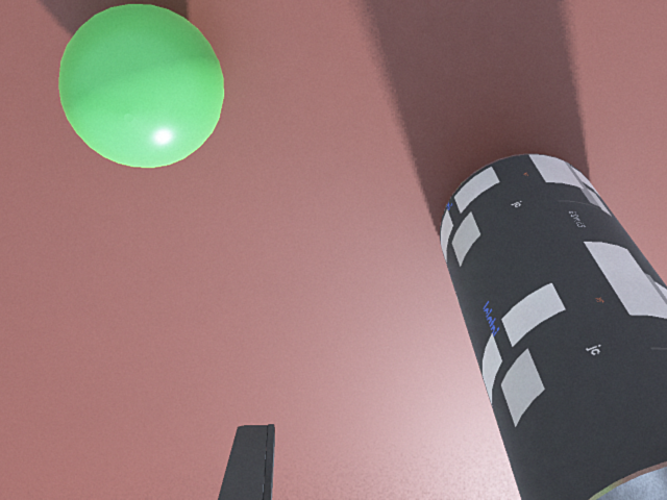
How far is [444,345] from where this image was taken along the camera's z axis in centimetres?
28.2

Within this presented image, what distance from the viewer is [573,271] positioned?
18.1 centimetres

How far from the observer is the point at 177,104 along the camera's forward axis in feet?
0.612

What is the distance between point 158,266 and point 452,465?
0.497ft

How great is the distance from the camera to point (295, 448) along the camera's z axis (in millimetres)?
307

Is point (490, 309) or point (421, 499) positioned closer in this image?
point (490, 309)

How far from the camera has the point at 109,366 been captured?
11.02 inches

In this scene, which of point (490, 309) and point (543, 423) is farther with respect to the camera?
point (490, 309)

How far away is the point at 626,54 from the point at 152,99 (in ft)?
0.462

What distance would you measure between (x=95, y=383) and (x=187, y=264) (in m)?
0.066

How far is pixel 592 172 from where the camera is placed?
246mm

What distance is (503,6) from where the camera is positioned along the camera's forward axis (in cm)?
21.6

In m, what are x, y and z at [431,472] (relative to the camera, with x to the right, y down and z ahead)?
(0.042, 0.094, 0.319)

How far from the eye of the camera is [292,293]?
0.874ft

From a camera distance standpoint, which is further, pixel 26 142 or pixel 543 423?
pixel 26 142

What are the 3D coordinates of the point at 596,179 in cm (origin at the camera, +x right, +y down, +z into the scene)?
(8.7, -2.3, 24.8)

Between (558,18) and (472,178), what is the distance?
0.053m
